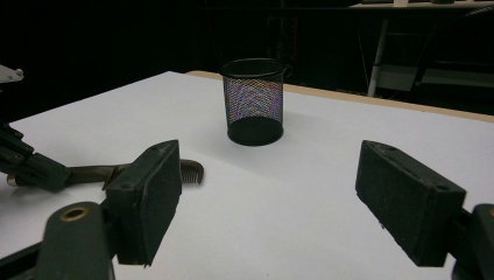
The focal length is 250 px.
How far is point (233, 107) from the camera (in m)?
0.33
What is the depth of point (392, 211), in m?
0.08
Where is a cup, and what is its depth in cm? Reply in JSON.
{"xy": [253, 75], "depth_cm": 29.8}
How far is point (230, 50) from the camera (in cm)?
171.7
